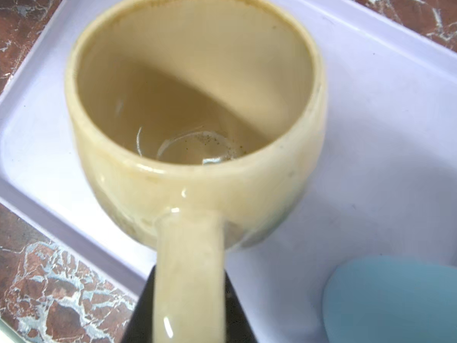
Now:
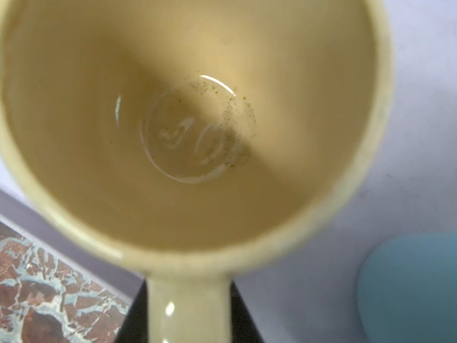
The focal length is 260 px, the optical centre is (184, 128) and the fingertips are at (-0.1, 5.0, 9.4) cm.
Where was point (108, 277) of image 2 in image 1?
[119, 278]
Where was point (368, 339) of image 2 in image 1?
[329, 341]
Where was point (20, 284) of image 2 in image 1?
[47, 280]
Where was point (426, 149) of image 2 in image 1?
[386, 186]
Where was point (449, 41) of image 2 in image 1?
[410, 96]
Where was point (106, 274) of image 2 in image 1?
[118, 274]
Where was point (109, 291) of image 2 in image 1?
[120, 289]
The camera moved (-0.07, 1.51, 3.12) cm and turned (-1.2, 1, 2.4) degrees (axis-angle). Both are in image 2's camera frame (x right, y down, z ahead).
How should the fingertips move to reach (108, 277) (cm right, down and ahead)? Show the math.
Match in image 1: (119, 278)
Lens distortion: small, but non-square pixels can throw off triangulation
Depth by eye ~ 12.7 cm
Right of the camera ~ -3.7 cm
Down from the camera ~ 6.8 cm
From the fingertips = (right, down, depth) - fingertips = (-3.7, 6.8, 12.7) - (-0.1, 5.0, 9.4) = (-3.6, 1.8, 3.3) cm
Would the fingertips close on that exact spot? no
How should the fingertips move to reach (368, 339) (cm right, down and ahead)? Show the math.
Match in image 1: (329, 341)
Lens distortion: small
Corrected for the turn = (329, 341) rotated by (1.2, -1, -2.4) degrees = (329, 324)
Parallax in x = 329 - 368 = -39 px
Pixels from centre = 329 - 184 = 145 px
Depth = (focal length * move right - pixels from centre * move ahead) / parallax = (260 * (-0.07) - 145 * 3.12) / (-39) = (-18.2 - 452.4) / (-39) = -470.6 / (-39) = 12.1 cm
Right of the camera ~ 8.7 cm
Down from the camera ~ 9.2 cm
From the fingertips = (right, down, depth) - fingertips = (8.7, 9.2, 12.1) - (-0.1, 5.0, 9.4) = (8.8, 4.2, 2.7) cm
Would the fingertips close on that exact spot? no
